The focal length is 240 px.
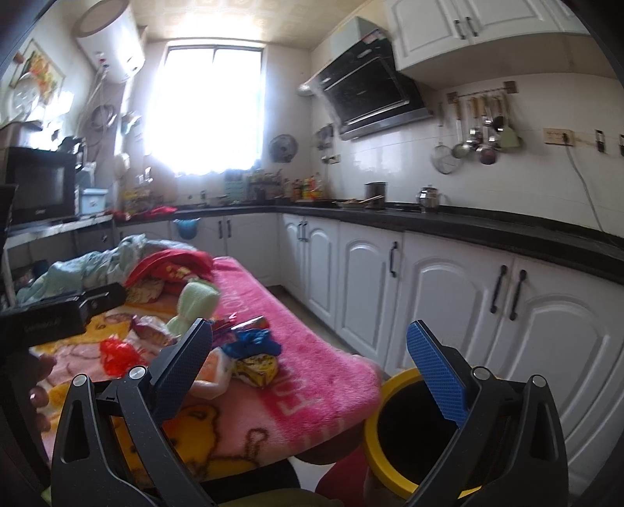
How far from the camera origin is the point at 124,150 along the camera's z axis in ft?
5.11

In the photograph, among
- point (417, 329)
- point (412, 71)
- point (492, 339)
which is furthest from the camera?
point (412, 71)

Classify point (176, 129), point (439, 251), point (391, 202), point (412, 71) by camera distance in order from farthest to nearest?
1. point (176, 129)
2. point (391, 202)
3. point (412, 71)
4. point (439, 251)

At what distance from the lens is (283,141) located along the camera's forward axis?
2221 mm

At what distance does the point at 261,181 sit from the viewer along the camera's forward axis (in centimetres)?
219.3

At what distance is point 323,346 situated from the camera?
0.37 meters

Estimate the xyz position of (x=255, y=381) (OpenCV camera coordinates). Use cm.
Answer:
(-6.9, 15.9, 26.9)

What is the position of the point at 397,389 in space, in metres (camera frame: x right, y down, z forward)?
(0.142, 0.216, 0.327)

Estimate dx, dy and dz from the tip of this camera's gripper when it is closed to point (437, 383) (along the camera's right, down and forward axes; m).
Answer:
(0.050, 0.015, -0.053)

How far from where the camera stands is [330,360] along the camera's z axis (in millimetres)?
335

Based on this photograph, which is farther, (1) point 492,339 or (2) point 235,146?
(2) point 235,146

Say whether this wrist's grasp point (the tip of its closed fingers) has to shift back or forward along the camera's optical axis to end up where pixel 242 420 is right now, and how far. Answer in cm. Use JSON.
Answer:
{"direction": "forward", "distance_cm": 8.6}

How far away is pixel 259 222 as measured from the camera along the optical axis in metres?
1.78

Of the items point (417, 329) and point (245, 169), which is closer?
point (417, 329)

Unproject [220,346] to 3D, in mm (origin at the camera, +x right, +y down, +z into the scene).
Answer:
(-133, 133, 318)

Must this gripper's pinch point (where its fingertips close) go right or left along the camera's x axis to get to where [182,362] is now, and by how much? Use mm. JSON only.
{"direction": "left", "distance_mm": 53}

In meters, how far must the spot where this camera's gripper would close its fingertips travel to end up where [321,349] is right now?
0.26

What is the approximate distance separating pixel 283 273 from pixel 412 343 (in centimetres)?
180.9

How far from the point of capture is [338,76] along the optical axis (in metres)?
1.30

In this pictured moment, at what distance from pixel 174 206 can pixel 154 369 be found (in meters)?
2.27

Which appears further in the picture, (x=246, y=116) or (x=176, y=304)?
(x=246, y=116)

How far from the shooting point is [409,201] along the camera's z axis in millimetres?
1376

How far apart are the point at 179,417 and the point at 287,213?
61.24 inches

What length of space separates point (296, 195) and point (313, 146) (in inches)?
23.16

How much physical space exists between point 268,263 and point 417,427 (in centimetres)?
164.9

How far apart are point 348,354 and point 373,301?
60.8cm

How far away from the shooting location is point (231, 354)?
285 mm
